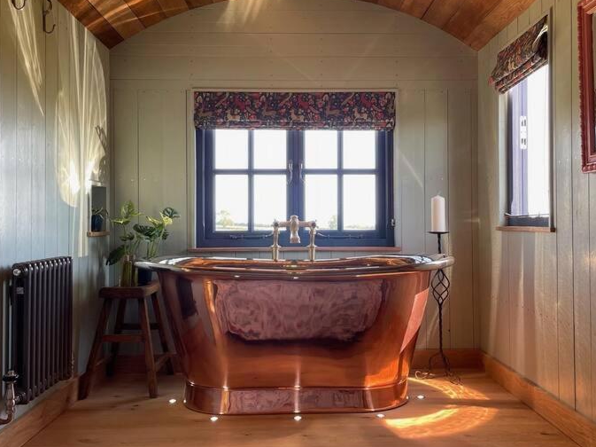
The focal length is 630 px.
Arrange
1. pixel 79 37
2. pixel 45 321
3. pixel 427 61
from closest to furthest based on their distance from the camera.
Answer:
pixel 45 321
pixel 79 37
pixel 427 61

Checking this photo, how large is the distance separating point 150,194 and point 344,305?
5.38 feet

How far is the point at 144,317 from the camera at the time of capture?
327 centimetres

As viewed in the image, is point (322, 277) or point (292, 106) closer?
point (322, 277)

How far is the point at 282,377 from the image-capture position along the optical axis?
2780 millimetres

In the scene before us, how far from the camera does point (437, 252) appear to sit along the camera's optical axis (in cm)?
379

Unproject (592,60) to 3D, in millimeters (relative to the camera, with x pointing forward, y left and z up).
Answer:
(2291, -1084, 599)

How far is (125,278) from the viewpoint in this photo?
339 cm

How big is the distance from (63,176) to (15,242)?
614mm

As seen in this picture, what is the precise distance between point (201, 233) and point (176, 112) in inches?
29.5

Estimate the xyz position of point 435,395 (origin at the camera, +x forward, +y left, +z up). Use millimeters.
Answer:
(3158, -693, -865)

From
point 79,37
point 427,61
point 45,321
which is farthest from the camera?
point 427,61

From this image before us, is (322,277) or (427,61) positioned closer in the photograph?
(322,277)

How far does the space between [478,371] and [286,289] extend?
5.31 feet

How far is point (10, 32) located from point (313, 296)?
5.17 feet

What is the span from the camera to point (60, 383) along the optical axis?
2.98 metres

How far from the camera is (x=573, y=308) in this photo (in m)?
2.50

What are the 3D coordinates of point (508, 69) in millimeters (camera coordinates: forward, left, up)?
(3160, -1069, 779)

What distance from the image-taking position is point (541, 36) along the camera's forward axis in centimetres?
275

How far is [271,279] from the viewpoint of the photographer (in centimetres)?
263

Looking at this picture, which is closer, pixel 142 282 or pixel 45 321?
pixel 45 321

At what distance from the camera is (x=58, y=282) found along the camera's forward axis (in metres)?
2.75

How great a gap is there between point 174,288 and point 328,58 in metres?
1.80
